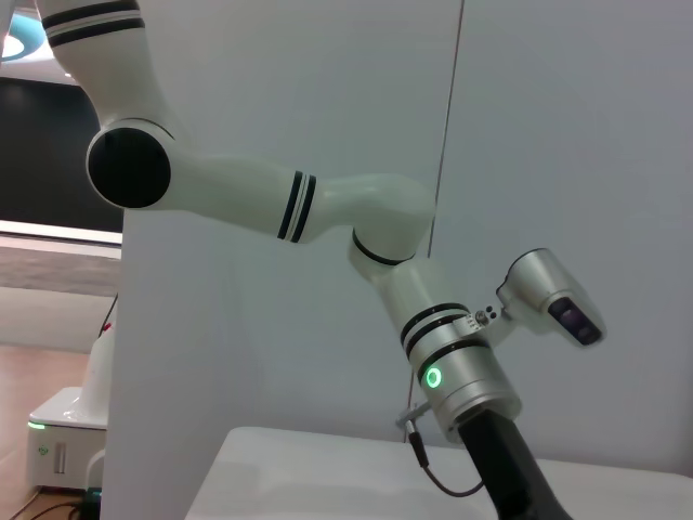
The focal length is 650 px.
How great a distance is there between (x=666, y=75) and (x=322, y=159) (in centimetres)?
43.4

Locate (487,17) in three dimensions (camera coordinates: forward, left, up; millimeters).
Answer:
(801, -162, 296)

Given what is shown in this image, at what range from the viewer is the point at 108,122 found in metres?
0.502

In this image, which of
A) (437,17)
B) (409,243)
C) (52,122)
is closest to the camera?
(409,243)

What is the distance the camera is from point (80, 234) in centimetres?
651.6

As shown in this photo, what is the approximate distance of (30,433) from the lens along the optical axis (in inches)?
82.82

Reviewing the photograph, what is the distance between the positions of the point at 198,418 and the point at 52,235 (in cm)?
640.1

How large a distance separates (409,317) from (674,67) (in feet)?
1.678

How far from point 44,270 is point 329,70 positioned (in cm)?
566.9

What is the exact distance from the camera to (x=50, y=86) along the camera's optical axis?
6.175m

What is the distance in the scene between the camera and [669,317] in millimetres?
846

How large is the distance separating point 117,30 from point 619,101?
1.970ft

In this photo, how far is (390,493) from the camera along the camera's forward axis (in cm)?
68.6

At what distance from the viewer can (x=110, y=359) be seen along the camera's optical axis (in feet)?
6.885

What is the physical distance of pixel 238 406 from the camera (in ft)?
2.814

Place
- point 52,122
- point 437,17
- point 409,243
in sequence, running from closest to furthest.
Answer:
1. point 409,243
2. point 437,17
3. point 52,122

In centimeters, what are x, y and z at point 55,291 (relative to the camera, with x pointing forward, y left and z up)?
(504.9, 227.6, -22.7)

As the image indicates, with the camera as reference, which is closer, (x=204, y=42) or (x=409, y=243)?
(x=409, y=243)

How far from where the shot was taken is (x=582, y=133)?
2.684ft

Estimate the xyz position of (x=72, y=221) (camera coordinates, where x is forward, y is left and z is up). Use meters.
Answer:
(6.353, 2.710, 0.391)

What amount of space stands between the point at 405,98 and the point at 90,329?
377.7 cm

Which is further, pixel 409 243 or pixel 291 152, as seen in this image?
pixel 291 152
